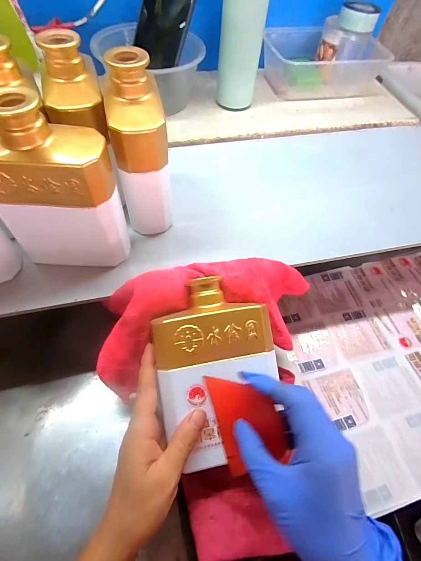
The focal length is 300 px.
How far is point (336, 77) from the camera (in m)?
0.54
